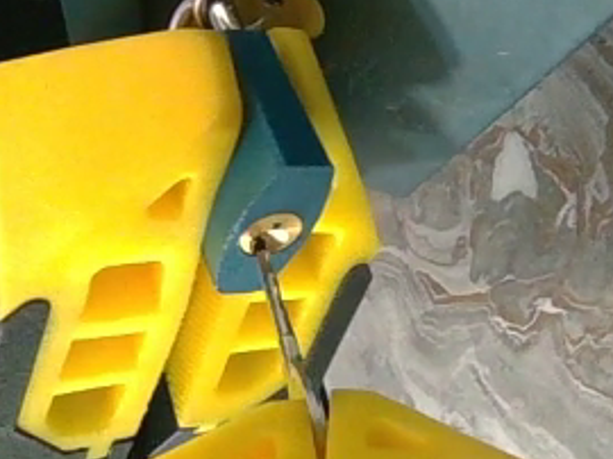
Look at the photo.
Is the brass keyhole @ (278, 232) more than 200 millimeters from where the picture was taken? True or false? false
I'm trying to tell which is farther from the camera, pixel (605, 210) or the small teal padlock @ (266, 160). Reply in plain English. Pixel (605, 210).
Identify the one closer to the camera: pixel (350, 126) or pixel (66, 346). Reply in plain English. It's pixel (66, 346).
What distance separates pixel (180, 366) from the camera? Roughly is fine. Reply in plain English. 134 millimeters from the camera.
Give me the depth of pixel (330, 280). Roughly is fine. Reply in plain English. Looks like 132 millimeters.
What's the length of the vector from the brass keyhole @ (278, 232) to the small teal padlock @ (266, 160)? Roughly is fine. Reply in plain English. It comes to 12 millimeters.
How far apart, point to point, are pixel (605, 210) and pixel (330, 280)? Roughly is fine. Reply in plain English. approx 84 millimeters
